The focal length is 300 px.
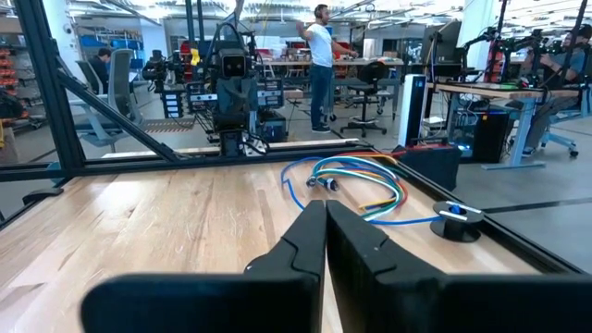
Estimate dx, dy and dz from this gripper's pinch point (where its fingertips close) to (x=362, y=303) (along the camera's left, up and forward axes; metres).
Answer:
(-0.003, -0.012, -0.047)

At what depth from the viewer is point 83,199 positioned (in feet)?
1.924

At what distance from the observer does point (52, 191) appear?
0.606 m

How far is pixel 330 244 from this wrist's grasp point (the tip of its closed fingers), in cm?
2.2

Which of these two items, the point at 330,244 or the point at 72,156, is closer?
the point at 330,244

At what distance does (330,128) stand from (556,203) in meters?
2.539

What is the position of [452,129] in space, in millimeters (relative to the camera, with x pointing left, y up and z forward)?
(-1811, 385, 3388)

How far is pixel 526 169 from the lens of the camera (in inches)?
106.31

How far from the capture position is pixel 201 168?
741 millimetres

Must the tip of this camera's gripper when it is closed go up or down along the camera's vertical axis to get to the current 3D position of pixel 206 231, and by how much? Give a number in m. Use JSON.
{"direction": "down", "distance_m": 0.091}

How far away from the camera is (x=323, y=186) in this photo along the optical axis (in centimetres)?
62.5

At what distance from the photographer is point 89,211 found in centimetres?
53.8

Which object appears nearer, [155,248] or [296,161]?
[155,248]

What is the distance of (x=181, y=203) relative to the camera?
0.565 m

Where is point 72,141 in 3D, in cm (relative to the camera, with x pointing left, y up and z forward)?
(51.4, 4.9, 66.8)

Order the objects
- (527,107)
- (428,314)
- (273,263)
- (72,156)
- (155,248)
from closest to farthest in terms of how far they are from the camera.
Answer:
(428,314), (273,263), (155,248), (72,156), (527,107)

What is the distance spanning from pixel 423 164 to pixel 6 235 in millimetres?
2353

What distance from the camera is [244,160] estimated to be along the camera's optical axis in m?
0.771

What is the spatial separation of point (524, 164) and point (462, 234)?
10.317 ft

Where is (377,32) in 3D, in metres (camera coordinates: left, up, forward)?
(-1.321, 2.115, 4.749)

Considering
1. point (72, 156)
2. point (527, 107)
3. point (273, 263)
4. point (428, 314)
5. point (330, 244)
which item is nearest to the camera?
point (428, 314)

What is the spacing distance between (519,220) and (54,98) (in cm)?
240.4

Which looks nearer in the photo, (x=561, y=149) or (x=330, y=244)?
(x=330, y=244)

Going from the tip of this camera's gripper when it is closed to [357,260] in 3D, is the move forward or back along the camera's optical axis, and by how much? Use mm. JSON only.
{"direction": "back", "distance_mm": 44}

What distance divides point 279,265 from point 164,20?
4.903m

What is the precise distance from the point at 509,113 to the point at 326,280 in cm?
342.0

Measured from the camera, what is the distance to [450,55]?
3479mm
